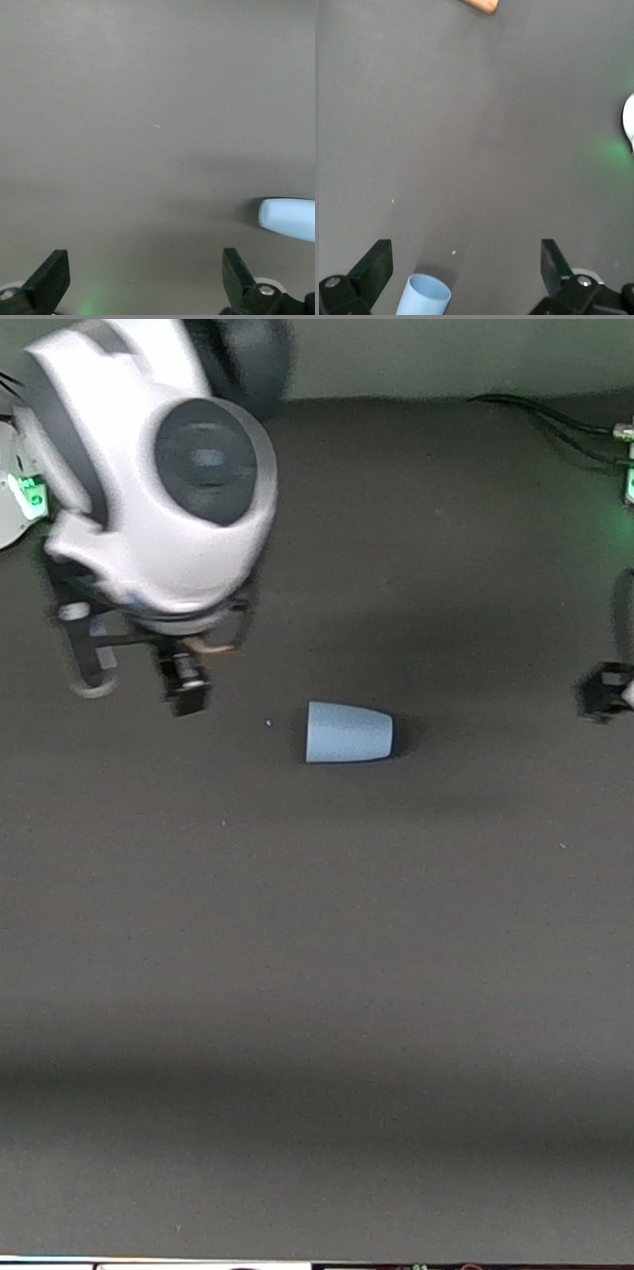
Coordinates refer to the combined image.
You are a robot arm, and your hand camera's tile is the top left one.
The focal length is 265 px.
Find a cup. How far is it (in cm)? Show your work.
Location: (297, 219)
Edge pixels: (293, 237), (299, 199)
Apparent span = √((299 - 293)² + (237 - 199)²) = 38 px
Physical span ≈ 7.2 cm
Depth = focal length · physical span / apparent span = 265 · 7.2 / 38 = 50.2 cm
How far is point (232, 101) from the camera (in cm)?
47.2
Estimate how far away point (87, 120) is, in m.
0.488
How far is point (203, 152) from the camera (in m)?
0.501
